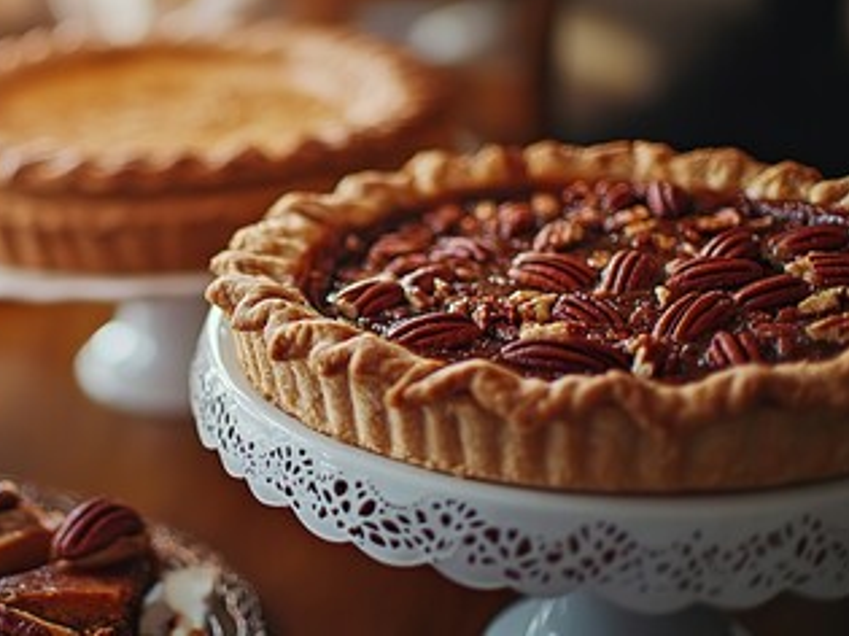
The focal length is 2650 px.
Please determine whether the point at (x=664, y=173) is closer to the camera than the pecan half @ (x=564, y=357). No
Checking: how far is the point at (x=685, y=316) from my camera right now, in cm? Roughly 85.1cm
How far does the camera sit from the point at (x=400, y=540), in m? Roughly 0.825m
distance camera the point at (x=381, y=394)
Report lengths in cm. Roughly 83.4cm
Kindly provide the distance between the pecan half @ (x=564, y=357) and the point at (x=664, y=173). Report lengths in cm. Roughly 16.3cm
